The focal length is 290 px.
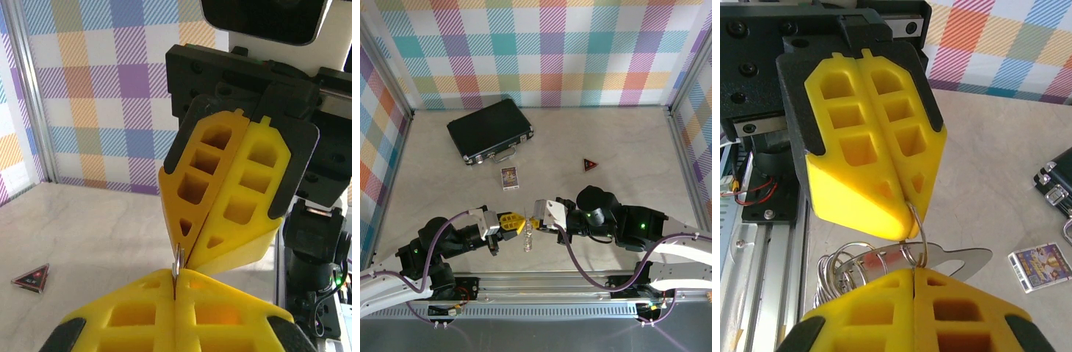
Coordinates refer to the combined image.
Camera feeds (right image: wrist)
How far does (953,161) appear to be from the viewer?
54.7cm

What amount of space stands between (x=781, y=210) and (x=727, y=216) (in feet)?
0.230

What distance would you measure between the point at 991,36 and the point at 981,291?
0.705 m

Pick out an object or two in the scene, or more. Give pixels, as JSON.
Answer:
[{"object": "keyring", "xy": [924, 254]}]

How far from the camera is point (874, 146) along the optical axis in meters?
0.093

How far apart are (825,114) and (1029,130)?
666 millimetres

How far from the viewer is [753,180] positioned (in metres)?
0.425

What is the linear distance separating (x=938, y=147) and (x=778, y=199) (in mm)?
367

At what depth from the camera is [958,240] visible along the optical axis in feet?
1.457

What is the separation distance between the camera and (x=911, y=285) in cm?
7.8

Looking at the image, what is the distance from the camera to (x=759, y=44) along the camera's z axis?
106 mm

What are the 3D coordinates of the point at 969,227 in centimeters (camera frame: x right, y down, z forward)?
(12.0, 8.4, 46.3)

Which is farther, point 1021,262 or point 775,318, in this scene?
point 1021,262

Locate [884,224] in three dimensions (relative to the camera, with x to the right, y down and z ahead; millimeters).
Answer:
(-4, 15, 92)

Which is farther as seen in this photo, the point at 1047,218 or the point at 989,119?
the point at 989,119

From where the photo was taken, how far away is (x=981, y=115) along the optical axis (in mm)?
657

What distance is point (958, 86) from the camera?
0.758 meters

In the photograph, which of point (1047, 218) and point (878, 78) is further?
point (1047, 218)
